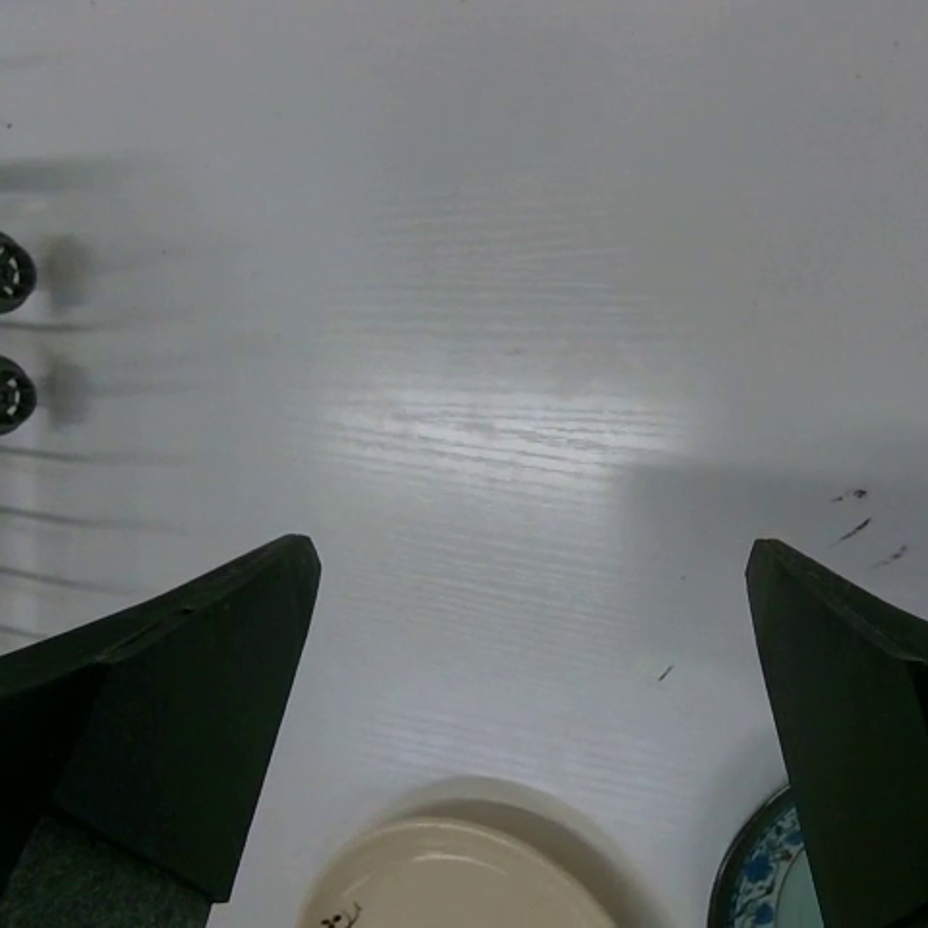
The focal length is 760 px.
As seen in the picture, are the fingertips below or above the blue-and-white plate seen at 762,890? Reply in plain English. The fingertips appear above the blue-and-white plate seen at 762,890 in the picture.
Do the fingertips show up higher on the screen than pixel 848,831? Yes.
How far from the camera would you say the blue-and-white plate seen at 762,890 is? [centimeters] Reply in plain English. 24.9 cm, roughly.
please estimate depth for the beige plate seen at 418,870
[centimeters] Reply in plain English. Roughly 29.2 cm from the viewpoint.
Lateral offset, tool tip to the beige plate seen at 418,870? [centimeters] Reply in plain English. Close to 4.8 cm to the left.
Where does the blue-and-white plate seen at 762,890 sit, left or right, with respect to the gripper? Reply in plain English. It's right for the blue-and-white plate seen at 762,890.
